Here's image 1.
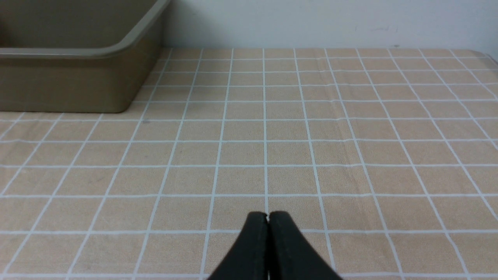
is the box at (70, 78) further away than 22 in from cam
No

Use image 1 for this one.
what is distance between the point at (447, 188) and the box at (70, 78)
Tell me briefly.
About 15.4 in.

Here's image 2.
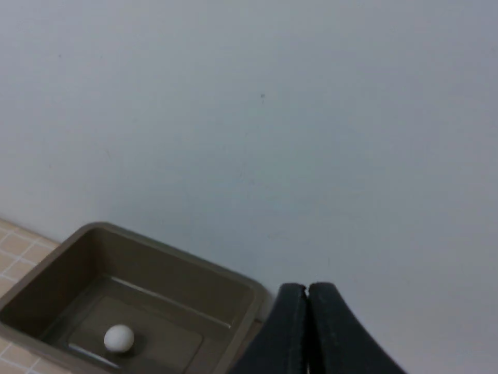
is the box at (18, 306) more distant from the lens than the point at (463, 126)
Yes

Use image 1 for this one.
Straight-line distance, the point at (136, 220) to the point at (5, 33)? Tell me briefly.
Around 17.5 in, point to point.

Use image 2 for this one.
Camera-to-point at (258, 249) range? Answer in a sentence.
The depth is 25.5 in.

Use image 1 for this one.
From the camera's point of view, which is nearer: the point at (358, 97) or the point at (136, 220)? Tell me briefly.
The point at (136, 220).

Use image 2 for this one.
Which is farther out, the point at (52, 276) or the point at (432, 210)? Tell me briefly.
Looks like the point at (52, 276).

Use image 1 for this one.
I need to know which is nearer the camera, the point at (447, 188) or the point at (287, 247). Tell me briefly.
Closer: the point at (287, 247)

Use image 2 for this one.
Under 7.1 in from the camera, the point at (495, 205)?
No

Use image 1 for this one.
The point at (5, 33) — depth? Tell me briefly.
About 21.4 in from the camera.

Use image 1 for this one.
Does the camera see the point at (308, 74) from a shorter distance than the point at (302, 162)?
No

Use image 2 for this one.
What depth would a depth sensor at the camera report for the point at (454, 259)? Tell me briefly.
Somewhere near 20.2 in.

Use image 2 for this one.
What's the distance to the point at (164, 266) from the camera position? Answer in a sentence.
I'd estimate 29.1 in.

